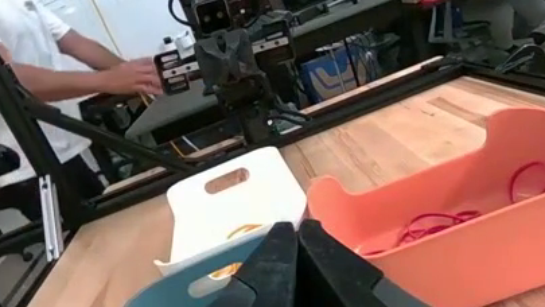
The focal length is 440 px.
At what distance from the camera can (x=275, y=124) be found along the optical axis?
2.586 ft

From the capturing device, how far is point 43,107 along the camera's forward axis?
709 millimetres

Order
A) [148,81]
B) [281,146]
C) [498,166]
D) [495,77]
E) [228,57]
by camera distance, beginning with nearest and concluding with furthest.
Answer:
[498,166] → [228,57] → [495,77] → [281,146] → [148,81]

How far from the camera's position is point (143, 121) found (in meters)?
1.158

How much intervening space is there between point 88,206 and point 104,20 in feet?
8.732

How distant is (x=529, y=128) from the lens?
37.2cm

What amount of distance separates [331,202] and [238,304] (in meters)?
0.336

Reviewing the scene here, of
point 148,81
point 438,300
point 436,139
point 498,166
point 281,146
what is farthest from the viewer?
point 148,81

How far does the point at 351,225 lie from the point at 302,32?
0.726 meters

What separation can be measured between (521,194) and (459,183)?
0.167 ft

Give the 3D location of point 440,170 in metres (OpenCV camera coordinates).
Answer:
(0.152, 0.015, 0.401)

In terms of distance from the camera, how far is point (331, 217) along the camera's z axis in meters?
0.393

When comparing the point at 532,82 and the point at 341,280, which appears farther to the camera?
the point at 532,82

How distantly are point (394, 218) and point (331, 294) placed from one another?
13.91 inches

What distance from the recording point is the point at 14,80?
2.274 ft

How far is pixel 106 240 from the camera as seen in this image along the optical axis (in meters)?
0.664

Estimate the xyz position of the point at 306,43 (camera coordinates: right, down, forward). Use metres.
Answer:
(0.079, -0.259, 1.047)

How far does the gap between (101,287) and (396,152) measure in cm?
41.2

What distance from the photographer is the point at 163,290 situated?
0.328 m

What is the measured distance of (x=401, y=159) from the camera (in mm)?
560

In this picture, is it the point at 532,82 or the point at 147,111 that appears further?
the point at 147,111

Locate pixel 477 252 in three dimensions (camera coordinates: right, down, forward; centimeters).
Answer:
(12.6, 6.1, 27.1)
